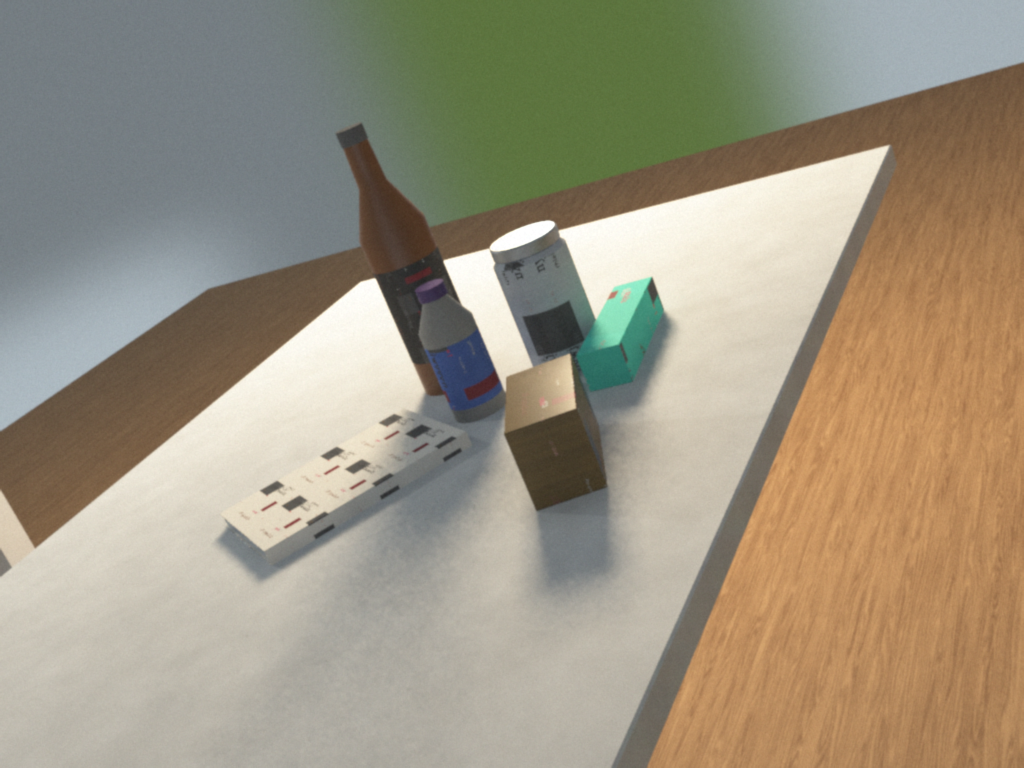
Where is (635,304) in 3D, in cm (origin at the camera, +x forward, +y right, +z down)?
(125.3, 12.6, -8.1)

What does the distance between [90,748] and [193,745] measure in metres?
0.107

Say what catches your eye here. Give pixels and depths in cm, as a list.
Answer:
- jar [543, 292]: 122.3 cm
- book [342, 483]: 117.9 cm

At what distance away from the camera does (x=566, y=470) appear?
98.9 centimetres

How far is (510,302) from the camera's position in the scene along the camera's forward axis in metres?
1.247

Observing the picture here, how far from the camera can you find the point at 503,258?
1222 millimetres

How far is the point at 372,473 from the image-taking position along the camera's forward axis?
1.173 m

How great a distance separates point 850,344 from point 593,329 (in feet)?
6.848

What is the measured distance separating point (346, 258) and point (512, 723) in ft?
19.716

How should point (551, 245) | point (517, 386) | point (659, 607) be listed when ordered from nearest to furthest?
1. point (659, 607)
2. point (517, 386)
3. point (551, 245)

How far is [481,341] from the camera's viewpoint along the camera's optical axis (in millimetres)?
1233

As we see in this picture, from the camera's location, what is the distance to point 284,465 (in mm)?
1337

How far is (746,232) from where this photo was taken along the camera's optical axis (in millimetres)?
1475

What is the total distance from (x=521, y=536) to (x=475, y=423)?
0.279m

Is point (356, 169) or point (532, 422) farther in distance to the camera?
point (356, 169)

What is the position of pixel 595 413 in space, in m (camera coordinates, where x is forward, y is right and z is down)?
(1.143, 0.078, 0.027)

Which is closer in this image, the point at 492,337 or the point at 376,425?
the point at 376,425

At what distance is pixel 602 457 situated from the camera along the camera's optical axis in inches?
40.86
